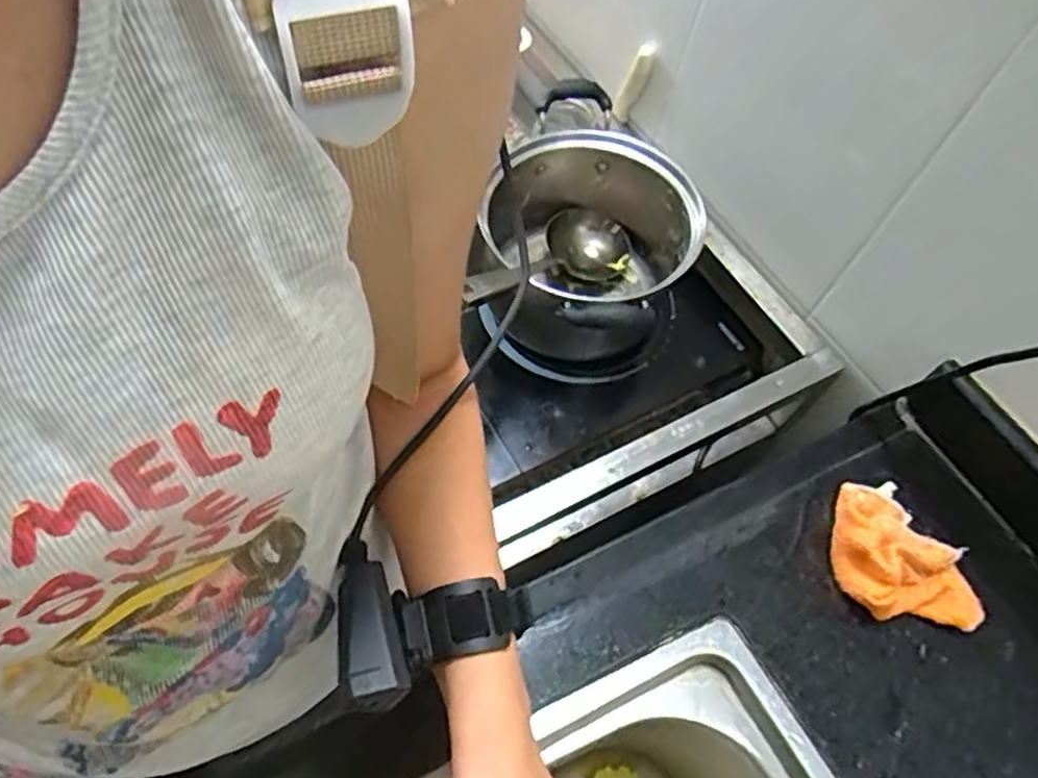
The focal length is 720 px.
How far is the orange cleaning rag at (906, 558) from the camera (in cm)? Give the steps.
Endpoints: (837, 491), (983, 622)
True span ~ 13.9 cm
Apparent span = sqrt((983 - 837)**2 + (622 - 491)**2) = 196 px
Distance = focal length * true span / apparent span = 720 * 13.9 / 196 = 51.1 cm
